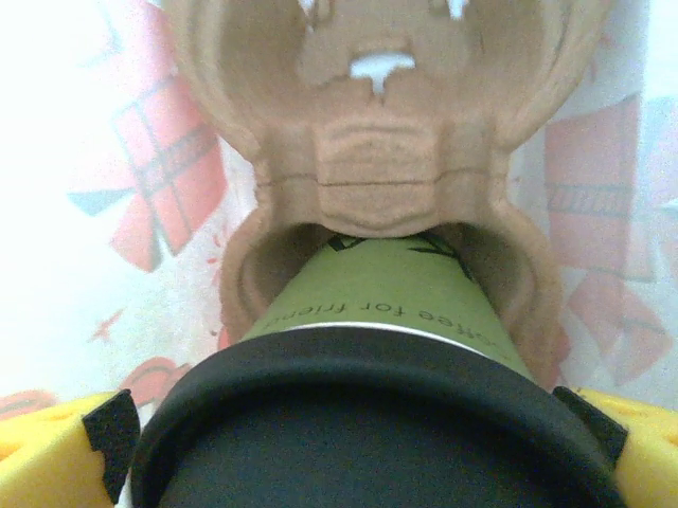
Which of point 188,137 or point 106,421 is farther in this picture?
point 188,137

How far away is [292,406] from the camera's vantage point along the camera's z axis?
6.3cm

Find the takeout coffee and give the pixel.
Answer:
(387,302)

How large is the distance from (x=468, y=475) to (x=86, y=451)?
0.07 meters

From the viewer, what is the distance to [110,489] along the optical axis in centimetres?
8.4

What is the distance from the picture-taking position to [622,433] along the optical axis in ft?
0.23

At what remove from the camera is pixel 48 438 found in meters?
0.07

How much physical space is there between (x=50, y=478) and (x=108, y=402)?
0.02 metres

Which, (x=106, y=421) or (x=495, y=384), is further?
(x=106, y=421)

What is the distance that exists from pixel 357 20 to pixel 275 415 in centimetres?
12.8

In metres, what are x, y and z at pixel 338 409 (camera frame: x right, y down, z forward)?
(0.001, 0.023, 0.061)

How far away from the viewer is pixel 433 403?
0.06 m

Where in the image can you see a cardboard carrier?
(387, 159)

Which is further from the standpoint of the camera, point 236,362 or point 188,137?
point 188,137

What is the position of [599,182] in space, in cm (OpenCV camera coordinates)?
(9.9, -2.7, 15.4)

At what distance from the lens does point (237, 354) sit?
69 mm

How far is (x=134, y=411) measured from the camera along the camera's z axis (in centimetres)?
9.4

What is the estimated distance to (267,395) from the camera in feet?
0.21
